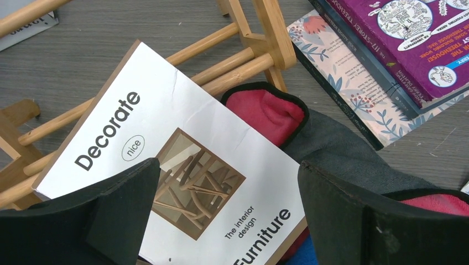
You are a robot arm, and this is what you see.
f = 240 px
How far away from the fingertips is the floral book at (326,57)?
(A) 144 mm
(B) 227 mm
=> (B)
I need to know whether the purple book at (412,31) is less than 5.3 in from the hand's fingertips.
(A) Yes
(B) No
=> (B)
